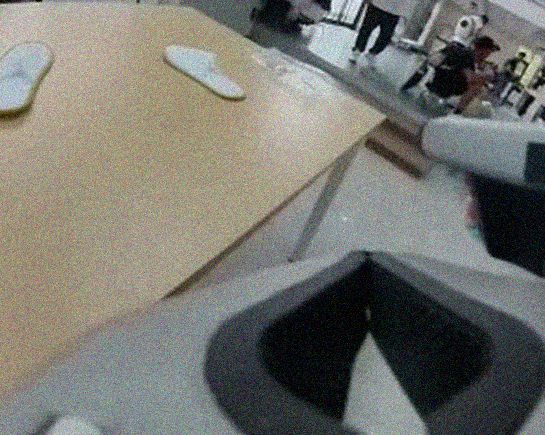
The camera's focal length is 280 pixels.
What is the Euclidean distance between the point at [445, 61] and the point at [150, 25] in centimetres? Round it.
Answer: ~273cm
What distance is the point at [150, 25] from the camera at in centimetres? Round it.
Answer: ~75cm
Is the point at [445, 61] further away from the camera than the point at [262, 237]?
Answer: yes
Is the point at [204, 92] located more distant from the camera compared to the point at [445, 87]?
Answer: no
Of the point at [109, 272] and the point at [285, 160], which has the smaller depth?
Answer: the point at [109, 272]
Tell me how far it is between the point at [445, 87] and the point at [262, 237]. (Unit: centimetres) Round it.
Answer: ~249cm
